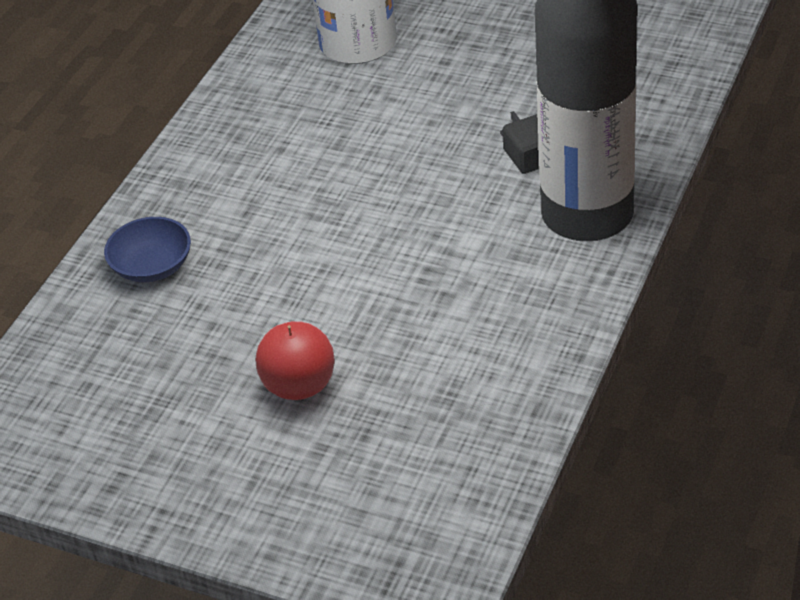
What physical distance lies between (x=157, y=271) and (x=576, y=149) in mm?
399

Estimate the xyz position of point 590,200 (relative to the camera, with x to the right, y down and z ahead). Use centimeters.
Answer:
(17.3, -9.1, 158.0)

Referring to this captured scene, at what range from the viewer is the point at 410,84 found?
1806 mm

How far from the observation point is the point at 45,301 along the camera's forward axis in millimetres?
1618

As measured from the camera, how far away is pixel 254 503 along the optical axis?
142.7 centimetres

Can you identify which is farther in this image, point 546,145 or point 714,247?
point 714,247

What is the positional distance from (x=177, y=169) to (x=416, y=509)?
1.656ft

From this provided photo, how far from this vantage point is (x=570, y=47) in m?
1.46

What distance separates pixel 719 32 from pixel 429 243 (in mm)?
430

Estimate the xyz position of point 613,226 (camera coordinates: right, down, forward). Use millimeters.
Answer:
(198, -68, 1610)

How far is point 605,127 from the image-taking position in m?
1.52

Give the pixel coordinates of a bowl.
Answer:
(148, 249)

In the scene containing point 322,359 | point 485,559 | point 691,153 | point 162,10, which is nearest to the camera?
point 485,559

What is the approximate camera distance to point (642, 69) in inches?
70.58

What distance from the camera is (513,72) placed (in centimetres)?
180.6

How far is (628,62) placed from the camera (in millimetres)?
1490

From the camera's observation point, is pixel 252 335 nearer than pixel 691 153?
Yes

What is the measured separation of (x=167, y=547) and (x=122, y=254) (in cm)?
35.0
